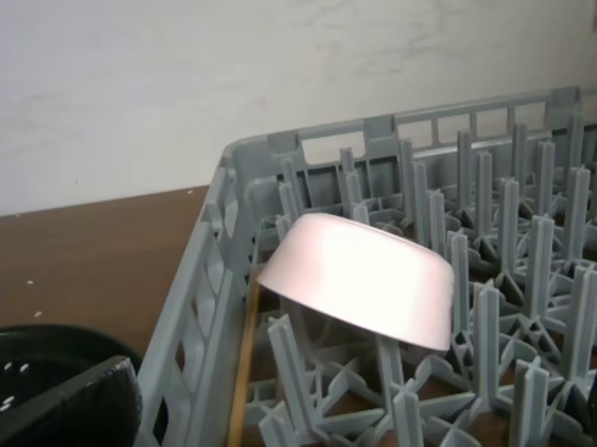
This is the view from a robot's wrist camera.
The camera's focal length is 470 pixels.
**Looking at this picture, how long is the pale pink bowl located at (x=343, y=268)?**
100 millimetres

**What gripper opening do I need for the pale pink bowl located at (x=343, y=268)?**
50 millimetres

**Find the distance between the pale pink bowl located at (x=343, y=268) and the camera.**
236 millimetres

